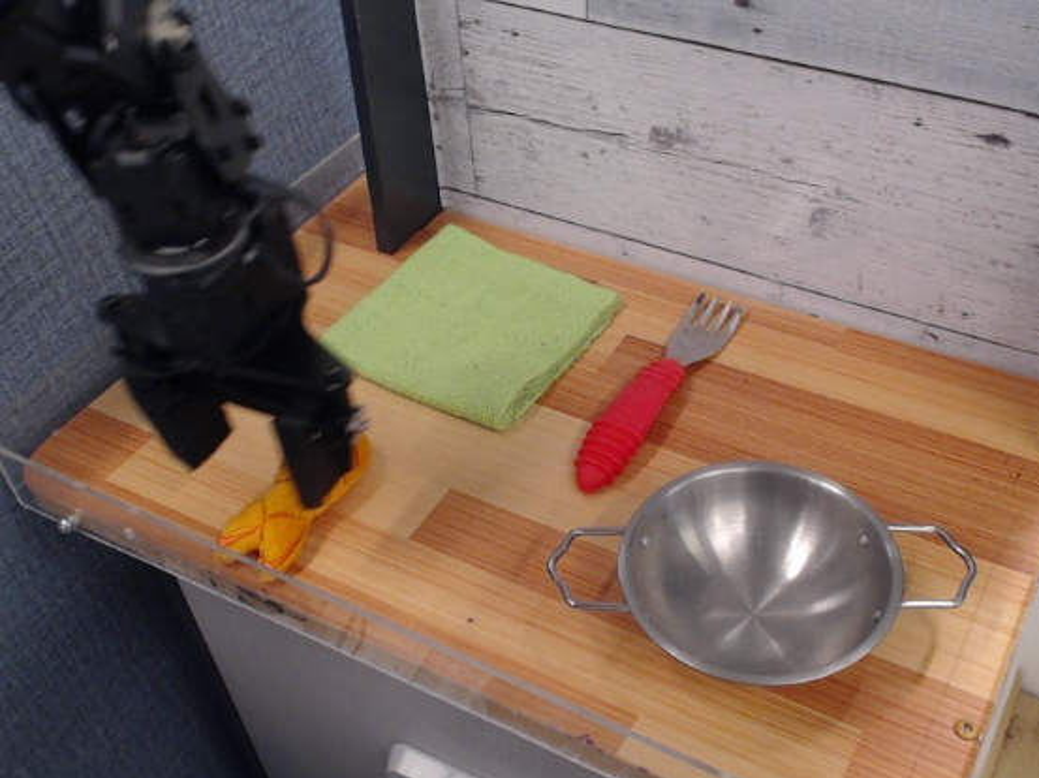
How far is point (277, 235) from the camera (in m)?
0.38
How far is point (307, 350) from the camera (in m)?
0.39
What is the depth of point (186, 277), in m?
0.35
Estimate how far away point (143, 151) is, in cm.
33.0
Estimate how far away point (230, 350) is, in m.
0.38
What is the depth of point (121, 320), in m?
0.40
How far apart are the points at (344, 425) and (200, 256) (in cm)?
7.3
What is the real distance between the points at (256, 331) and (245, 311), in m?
0.01
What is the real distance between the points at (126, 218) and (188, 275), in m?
0.02
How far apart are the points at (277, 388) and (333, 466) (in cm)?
4.0
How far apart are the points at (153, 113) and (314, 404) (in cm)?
10.4
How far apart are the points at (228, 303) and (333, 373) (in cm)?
4.0
